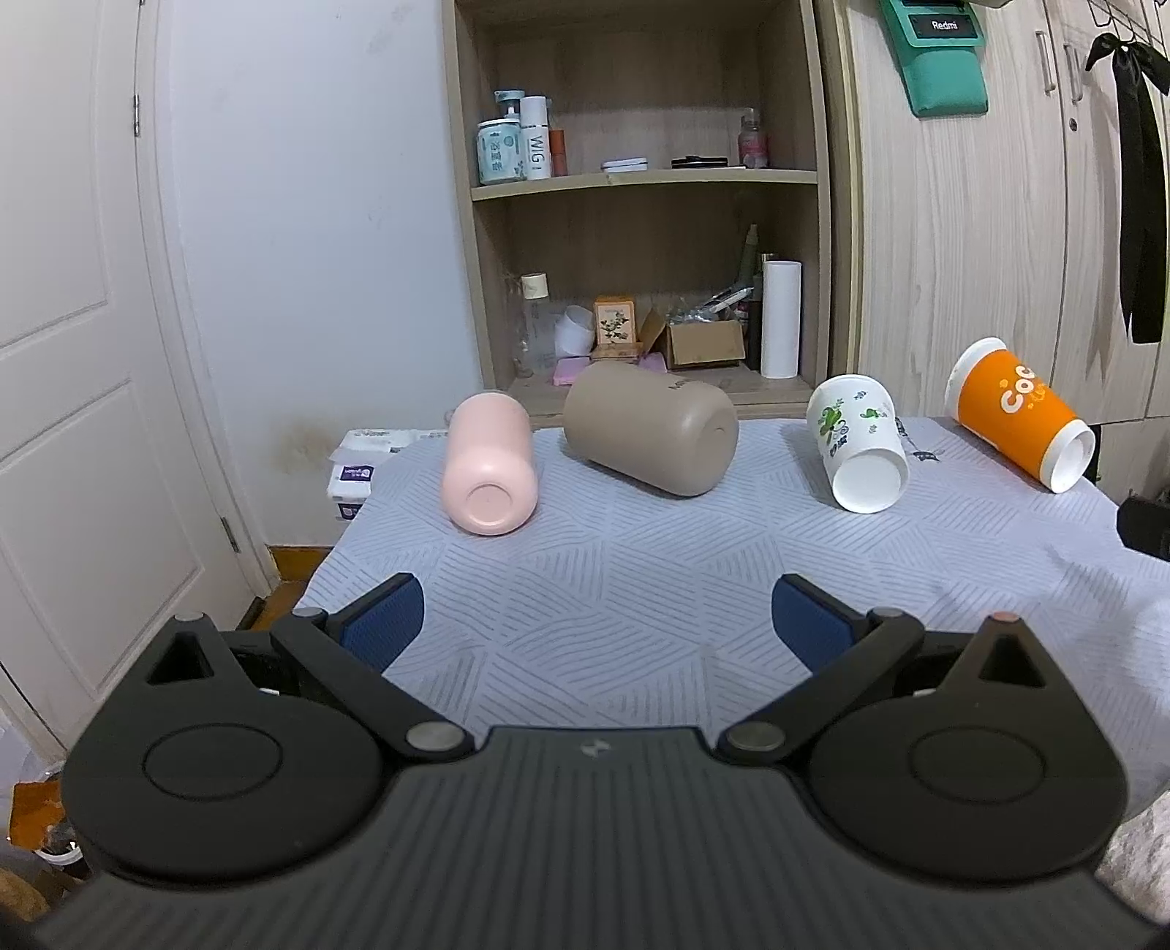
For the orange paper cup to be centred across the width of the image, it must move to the left.
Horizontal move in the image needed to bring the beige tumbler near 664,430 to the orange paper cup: right.
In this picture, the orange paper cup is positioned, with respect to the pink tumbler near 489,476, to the right.
